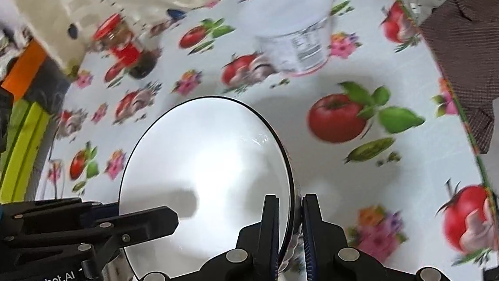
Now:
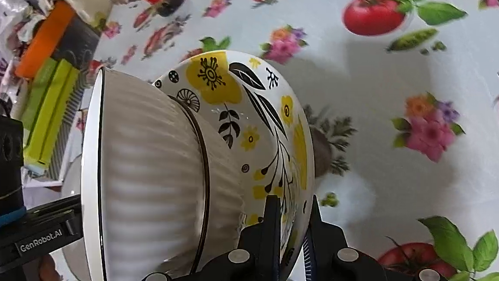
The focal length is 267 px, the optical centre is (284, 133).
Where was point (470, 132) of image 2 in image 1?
[413, 238]
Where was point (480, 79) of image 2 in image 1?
[428, 189]
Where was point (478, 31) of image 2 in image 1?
[433, 140]
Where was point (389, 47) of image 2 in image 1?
[347, 157]
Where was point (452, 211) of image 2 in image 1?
out of view
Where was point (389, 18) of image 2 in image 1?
[350, 124]
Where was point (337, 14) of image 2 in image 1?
[302, 114]
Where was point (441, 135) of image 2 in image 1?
[386, 243]
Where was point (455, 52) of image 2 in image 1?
[409, 162]
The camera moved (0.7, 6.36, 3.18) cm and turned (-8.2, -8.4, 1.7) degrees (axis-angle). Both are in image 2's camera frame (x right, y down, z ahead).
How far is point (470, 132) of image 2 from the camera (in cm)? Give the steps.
Same point in image 1: (413, 238)
Lens distortion: too large to triangulate
Depth by eye ≈ 16.9 cm
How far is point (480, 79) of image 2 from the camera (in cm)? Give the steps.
Same point in image 1: (428, 189)
Lens distortion: too large to triangulate
Depth by eye ≈ 17.7 cm
